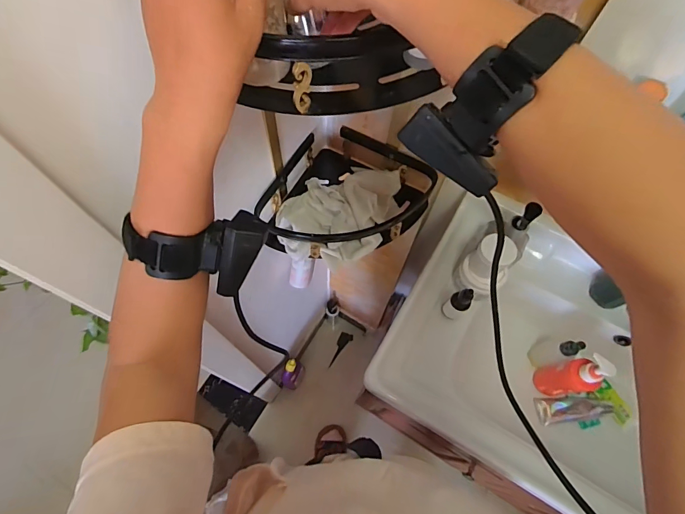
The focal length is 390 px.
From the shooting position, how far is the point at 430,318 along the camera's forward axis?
780 mm

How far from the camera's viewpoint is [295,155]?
0.62m

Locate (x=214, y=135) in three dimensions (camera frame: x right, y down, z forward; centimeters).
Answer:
(-8.4, -7.9, 24.8)

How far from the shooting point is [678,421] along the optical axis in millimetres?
172

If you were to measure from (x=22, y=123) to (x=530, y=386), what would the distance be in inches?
36.84

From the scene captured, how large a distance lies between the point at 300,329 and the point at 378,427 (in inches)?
18.43

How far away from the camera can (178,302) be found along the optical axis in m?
0.32

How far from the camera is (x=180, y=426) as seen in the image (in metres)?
0.28

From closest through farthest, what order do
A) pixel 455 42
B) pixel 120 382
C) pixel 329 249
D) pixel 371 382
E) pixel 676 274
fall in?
pixel 676 274
pixel 455 42
pixel 120 382
pixel 329 249
pixel 371 382

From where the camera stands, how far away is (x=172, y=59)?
22.4cm

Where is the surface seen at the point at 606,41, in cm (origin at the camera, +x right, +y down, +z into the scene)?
(31.8, -26.1, 49.3)

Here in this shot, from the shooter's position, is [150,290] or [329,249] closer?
[150,290]

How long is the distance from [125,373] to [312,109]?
0.893 feet

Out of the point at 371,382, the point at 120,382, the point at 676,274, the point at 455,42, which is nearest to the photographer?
the point at 676,274

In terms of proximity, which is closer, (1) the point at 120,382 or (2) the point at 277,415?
(1) the point at 120,382

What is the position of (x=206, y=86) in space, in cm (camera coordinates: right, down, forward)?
(-8.2, -10.1, 22.6)

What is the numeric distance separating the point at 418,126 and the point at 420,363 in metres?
0.59

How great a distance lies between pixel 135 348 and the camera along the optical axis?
301 mm

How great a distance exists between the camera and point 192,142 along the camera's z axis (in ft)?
0.79

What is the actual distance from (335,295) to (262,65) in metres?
1.10

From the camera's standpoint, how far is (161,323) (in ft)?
1.02

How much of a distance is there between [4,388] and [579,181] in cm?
205.7

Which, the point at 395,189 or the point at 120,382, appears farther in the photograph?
the point at 395,189
